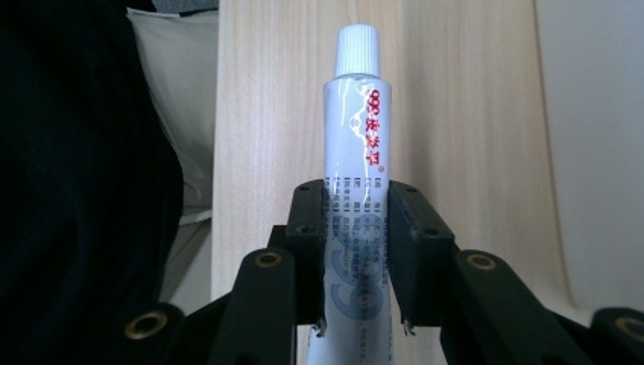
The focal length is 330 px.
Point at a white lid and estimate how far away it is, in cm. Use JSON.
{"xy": [359, 55], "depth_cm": 11.0}
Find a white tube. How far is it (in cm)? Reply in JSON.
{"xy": [354, 342], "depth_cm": 9.2}
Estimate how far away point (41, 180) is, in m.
0.207
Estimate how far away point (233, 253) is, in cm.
18.0
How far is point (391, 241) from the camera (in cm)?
9.4
